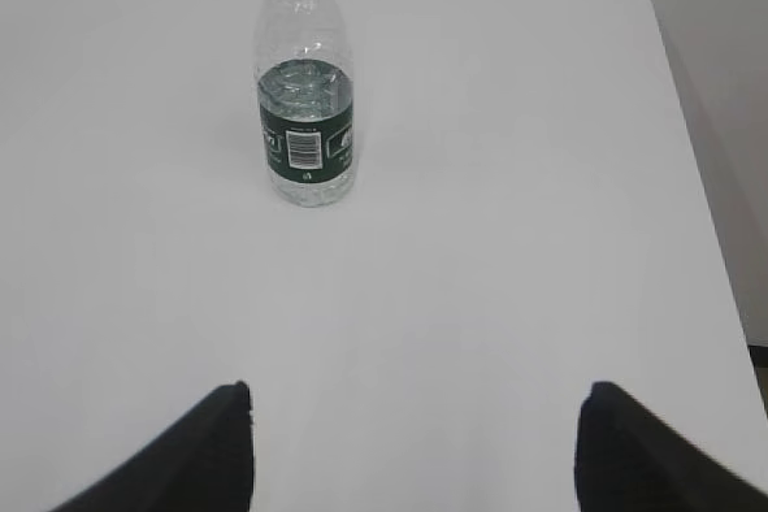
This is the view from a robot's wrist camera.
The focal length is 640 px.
Question: How much should the end effector move right or left, up or down, and forward or back to get to the bottle, in mm? Just the number. Positive means left and down and forward.
Answer: 59, -10, 287

